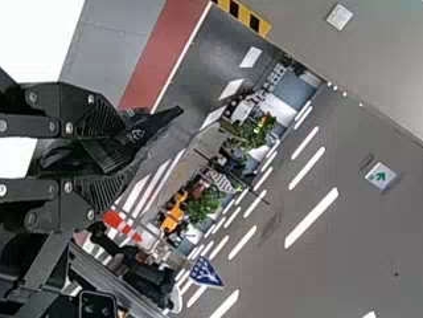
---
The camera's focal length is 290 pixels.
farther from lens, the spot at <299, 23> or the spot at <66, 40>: The spot at <299, 23>.
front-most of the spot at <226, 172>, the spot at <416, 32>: The spot at <416, 32>.
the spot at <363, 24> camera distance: 1.87 m.
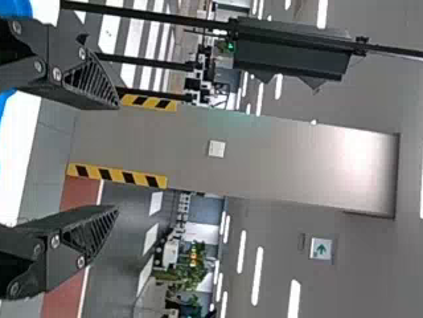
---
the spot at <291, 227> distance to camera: 4.56 m.
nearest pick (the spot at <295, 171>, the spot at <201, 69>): The spot at <295, 171>.
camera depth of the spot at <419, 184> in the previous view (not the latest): 2.58 m.
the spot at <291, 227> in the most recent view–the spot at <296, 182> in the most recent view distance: 2.50 m.
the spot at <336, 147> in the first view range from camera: 5.34 m.
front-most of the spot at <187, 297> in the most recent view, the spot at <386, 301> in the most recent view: The spot at <386, 301> in the most recent view.
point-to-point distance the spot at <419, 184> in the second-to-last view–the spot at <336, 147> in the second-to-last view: 2.82 m.
